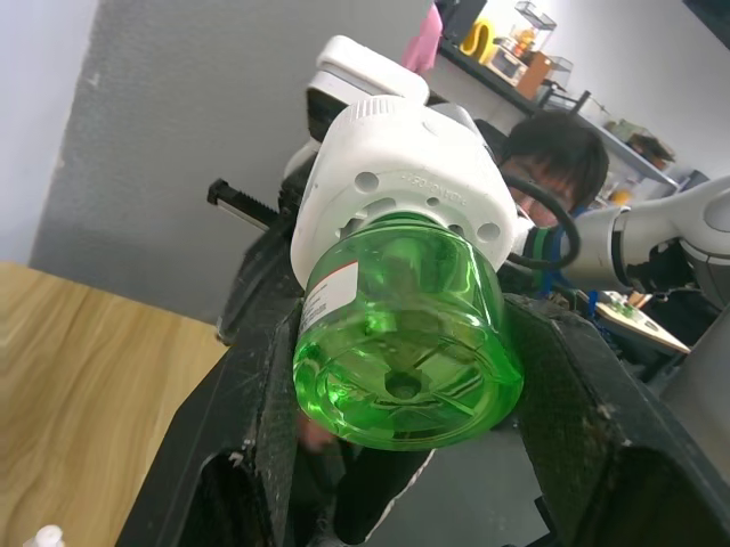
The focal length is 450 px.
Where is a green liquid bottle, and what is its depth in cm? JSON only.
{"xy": [406, 365], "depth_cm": 8.1}
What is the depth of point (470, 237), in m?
0.113
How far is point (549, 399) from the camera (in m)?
0.073
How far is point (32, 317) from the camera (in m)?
0.437
